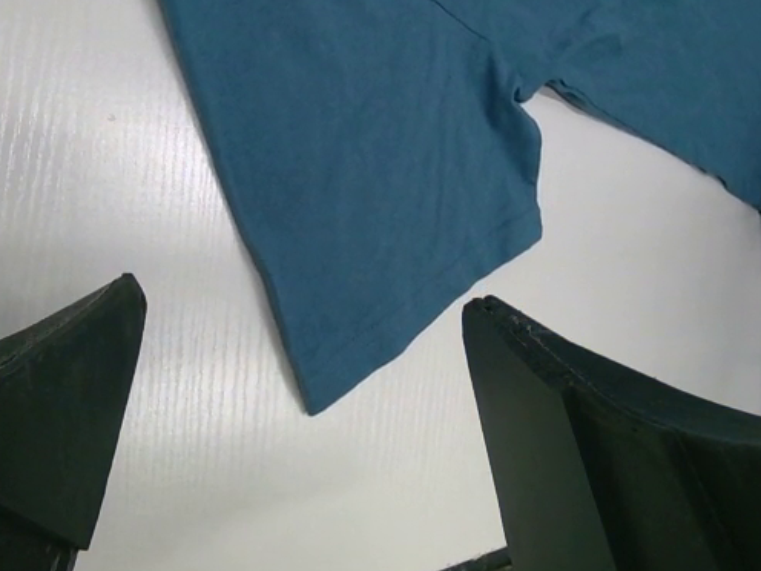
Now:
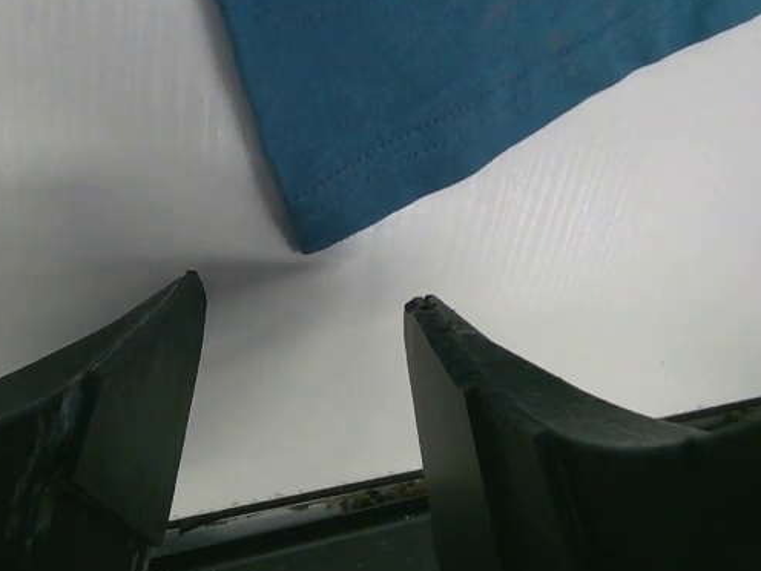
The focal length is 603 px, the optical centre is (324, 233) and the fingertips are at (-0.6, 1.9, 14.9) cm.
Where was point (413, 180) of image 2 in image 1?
[368, 360]
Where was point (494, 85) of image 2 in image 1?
[404, 299]
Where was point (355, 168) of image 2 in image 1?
[336, 357]
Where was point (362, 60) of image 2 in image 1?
[335, 294]
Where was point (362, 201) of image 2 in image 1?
[343, 376]
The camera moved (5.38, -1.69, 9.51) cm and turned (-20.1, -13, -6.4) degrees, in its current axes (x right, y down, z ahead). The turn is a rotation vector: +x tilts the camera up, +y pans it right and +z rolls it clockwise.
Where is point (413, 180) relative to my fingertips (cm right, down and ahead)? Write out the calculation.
Same point in image 1: (368, 360)
Lens distortion: small
With the camera's turn undone = (368, 360) rotated by (20.1, 13, 6.4) degrees = (507, 159)
Shift in x = 507 - 413 = 94 px
Pixels from centre = 507 - 324 = 183 px
Depth = (focal length · move right - pixels from centre · move ahead) / shift = (603 · 5.38 - 183 · 9.51) / 94 = (3244.14 - 1740.33) / 94 = 1503.81 / 94 = 16.0 cm
Right of the camera = (x - centre x) · depth / focal length = (413 - 324) · 16.0 / 603 = 2.4 cm
Down from the camera = (y - centre y) · depth / focal length = (180 - 233) · 16.0 / 603 = -1.4 cm
From the fingertips = (right, down, depth) - fingertips = (2.4, -1.4, 16.0) - (-0.6, 1.9, 14.9) = (3.0, -3.3, 1.1) cm
Between the fingers? no
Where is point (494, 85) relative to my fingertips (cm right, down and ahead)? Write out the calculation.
Same point in image 1: (404, 299)
Lens distortion: small
With the camera's turn undone = (404, 299) rotated by (20.1, 13, 6.4) degrees = (558, 99)
Shift in x = 558 - 494 = 64 px
Pixels from centre = 558 - 324 = 234 px
Depth = (focal length · move right - pixels from centre · move ahead) / shift = (603 · 5.38 - 234 · 9.51) / 64 = (3244.14 - 2225.34) / 64 = 1018.8 / 64 = 15.9 cm
Right of the camera = (x - centre x) · depth / focal length = (494 - 324) · 15.9 / 603 = 4.5 cm
Down from the camera = (y - centre y) · depth / focal length = (85 - 233) · 15.9 / 603 = -3.9 cm
From the fingertips = (right, down, depth) - fingertips = (4.5, -3.9, 15.9) - (-0.6, 1.9, 14.9) = (5.1, -5.8, 1.0) cm
Between the fingers? no
